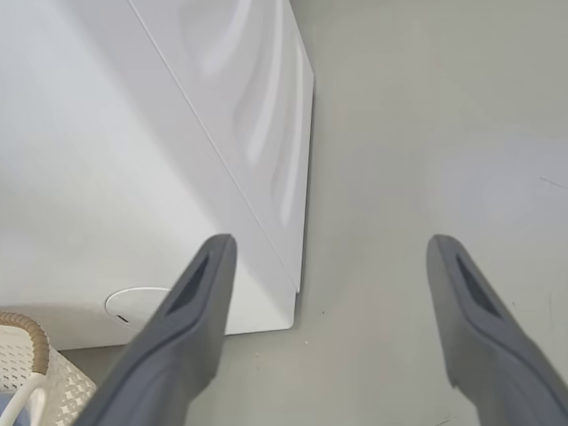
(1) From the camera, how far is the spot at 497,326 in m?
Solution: 0.077 m
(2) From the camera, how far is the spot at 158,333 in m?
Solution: 0.077 m
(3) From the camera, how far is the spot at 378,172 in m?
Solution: 0.579 m
